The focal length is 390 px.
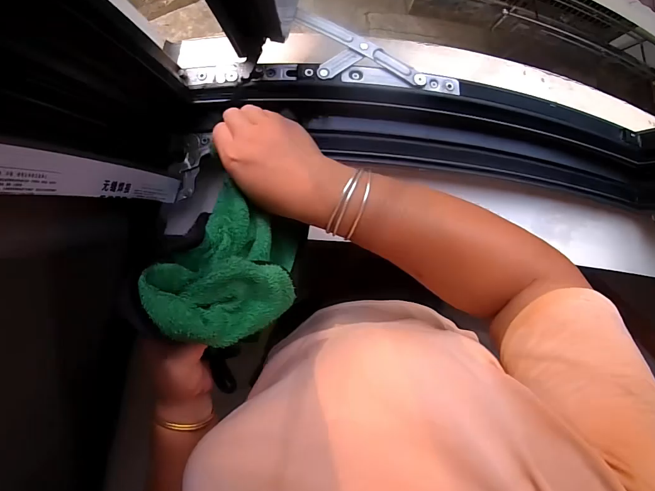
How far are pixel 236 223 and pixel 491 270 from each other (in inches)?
8.45

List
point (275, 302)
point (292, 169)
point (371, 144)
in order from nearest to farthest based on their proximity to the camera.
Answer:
point (275, 302), point (292, 169), point (371, 144)

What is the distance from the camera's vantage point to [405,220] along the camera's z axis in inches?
12.09

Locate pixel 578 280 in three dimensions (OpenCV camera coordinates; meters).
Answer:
(0.209, 0.021, 0.270)

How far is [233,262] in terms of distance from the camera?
26.1 centimetres

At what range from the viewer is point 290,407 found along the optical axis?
0.855 ft

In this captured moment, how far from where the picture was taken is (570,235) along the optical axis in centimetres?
45.8

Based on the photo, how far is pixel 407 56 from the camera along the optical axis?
0.450 meters

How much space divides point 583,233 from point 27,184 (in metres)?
0.607

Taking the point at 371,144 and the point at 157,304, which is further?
the point at 371,144

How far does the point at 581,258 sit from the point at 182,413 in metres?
0.534

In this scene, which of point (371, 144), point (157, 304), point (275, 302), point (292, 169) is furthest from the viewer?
point (371, 144)

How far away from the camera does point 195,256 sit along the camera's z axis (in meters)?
0.280

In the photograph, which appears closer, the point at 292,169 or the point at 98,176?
the point at 98,176

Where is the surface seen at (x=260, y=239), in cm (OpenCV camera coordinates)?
(-5.9, -0.5, 34.2)

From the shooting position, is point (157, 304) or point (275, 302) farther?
point (275, 302)

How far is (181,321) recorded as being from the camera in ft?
0.765

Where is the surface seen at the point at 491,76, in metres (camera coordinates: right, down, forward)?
(0.228, -0.232, 0.455)

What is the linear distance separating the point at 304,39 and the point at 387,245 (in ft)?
1.001

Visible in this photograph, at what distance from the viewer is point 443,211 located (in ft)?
0.992

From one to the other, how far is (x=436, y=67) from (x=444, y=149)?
0.378 feet

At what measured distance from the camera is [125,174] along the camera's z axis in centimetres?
28.0

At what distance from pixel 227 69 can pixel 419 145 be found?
232 mm
